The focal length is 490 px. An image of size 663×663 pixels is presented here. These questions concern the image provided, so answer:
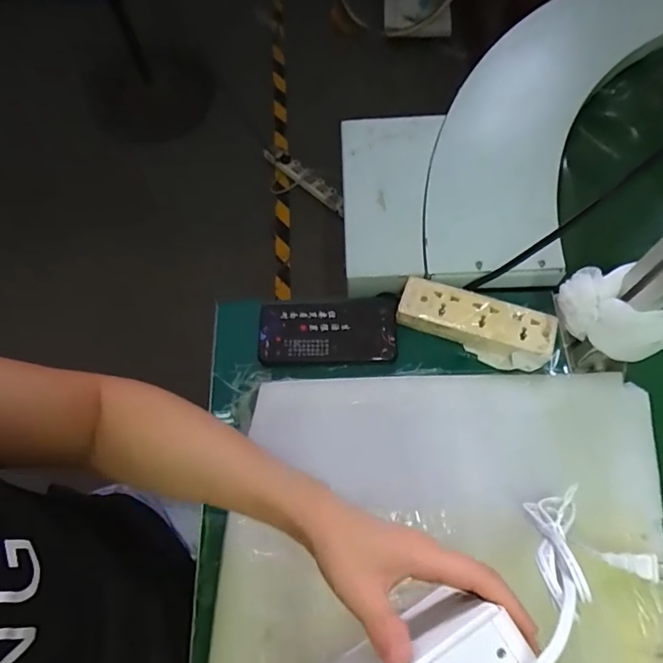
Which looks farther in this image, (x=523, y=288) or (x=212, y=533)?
(x=523, y=288)

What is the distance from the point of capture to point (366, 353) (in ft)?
1.809

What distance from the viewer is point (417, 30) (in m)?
1.703

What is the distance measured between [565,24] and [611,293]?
54.9cm

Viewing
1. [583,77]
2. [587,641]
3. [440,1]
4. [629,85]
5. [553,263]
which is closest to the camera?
[587,641]

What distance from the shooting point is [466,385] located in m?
0.531

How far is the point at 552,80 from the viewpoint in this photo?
806 mm

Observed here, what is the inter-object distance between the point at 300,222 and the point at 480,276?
1.215 m

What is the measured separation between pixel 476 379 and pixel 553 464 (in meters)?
0.115

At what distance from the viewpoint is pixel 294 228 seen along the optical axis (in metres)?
1.722

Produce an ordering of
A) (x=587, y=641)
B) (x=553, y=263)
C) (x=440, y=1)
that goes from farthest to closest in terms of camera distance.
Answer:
(x=440, y=1)
(x=553, y=263)
(x=587, y=641)

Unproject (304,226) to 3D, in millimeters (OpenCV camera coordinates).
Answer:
(-95, -367, 1709)

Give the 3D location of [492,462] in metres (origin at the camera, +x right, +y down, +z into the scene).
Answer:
(0.173, 0.140, 0.524)

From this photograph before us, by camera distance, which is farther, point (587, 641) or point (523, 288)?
point (523, 288)

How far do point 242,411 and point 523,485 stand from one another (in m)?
0.307

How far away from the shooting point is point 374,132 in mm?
653

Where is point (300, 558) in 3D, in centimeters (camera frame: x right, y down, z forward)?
(-2.9, 21.7, 46.5)

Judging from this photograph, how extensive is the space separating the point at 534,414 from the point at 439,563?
0.845ft

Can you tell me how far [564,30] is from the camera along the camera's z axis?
756 mm

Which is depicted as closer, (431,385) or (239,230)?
(431,385)

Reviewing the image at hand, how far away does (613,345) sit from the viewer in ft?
1.469

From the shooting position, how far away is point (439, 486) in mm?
531

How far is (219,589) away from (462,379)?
12.61 inches
